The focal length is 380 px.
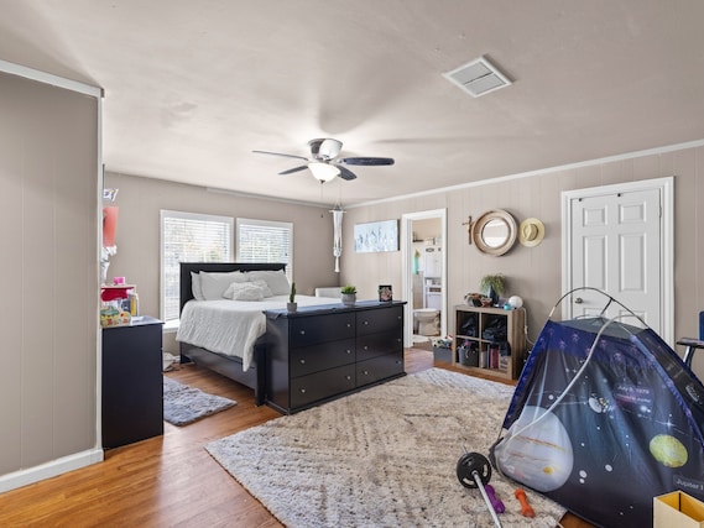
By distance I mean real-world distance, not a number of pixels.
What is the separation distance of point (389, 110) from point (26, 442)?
3.08 m

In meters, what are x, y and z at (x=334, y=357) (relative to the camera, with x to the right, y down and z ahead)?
(-0.16, 0.87, 3.50)

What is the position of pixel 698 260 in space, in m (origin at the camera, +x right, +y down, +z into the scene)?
(3.12, -0.03, 3.27)

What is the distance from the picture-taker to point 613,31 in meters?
1.76

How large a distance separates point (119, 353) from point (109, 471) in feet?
2.43

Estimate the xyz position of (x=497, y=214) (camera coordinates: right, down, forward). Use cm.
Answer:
(186, -63, 471)

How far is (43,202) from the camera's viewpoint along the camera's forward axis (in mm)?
2352

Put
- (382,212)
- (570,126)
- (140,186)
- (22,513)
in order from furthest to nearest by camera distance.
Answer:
(382,212), (140,186), (570,126), (22,513)

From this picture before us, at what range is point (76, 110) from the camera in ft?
8.04

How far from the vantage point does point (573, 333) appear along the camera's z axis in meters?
1.98

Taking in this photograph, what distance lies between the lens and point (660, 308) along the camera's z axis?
137 inches

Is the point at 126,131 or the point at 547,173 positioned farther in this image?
the point at 547,173

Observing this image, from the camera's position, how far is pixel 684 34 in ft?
5.75

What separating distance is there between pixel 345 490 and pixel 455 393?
73.1 inches

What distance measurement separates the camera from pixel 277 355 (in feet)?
10.8

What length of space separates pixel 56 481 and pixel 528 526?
8.64 ft

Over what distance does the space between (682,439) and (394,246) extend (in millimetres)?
4698

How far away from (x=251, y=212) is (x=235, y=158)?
2002mm

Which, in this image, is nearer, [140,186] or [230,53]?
[230,53]

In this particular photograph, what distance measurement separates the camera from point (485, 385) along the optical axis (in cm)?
389

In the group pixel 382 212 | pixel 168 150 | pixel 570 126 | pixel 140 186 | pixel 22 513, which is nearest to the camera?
pixel 22 513

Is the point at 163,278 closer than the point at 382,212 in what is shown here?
Yes

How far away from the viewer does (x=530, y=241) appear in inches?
175
